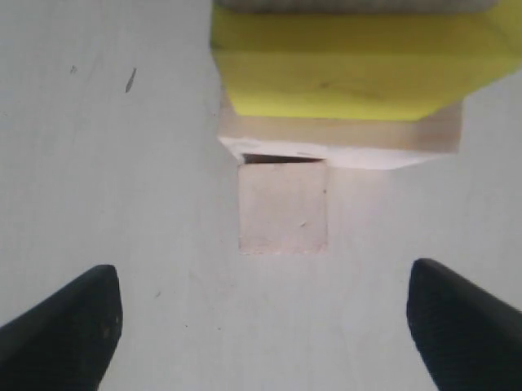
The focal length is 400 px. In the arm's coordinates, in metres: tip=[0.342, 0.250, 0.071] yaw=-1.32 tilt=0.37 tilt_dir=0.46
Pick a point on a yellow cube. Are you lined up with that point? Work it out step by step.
Yellow cube: pixel (356, 67)
Where the gripper would land: (271, 256)
Offset right in the picture ≈ 0.019 m
Offset up in the picture ≈ 0.056 m
Picture right, in the arm's axes = (cos(yaw), sin(yaw)) = (cos(-1.32), sin(-1.32)) = (0.248, -0.969)
Picture up, in the arm's axes = (-sin(yaw), cos(yaw)) = (0.969, 0.248)
Move = offset right × picture right + offset up × picture up = 0.019 × (0.248, -0.969) + 0.056 × (0.969, 0.248) = (0.059, -0.005) m
Target = tip + move = (0.342, 0.250) + (0.059, -0.005) = (0.401, 0.245) m
Length of the move = √(0.059² + (-0.005)²) = 0.059 m
Lined up (within 0.02 m)? 0.059 ≥ 0.02, so no
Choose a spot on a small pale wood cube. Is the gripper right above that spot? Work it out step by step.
Small pale wood cube: pixel (281, 195)
Where the gripper would land: (271, 256)
Offset right in the picture ≈ 0.004 m
Offset up in the picture ≈ 0.028 m
Picture right, in the arm's axes = (cos(yaw), sin(yaw)) = (cos(-1.32), sin(-1.32)) = (0.248, -0.969)
Picture up, in the arm's axes = (-sin(yaw), cos(yaw)) = (0.969, 0.248)
Move = offset right × picture right + offset up × picture up = 0.004 × (0.248, -0.969) + 0.028 × (0.969, 0.248) = (0.028, 0.003) m
Target = tip + move = (0.342, 0.250) + (0.028, 0.003) = (0.370, 0.253) m
Length of the move = √(0.028² + 0.003²) = 0.028 m
Lined up (within 0.02 m)? 0.028 ≥ 0.02, so no
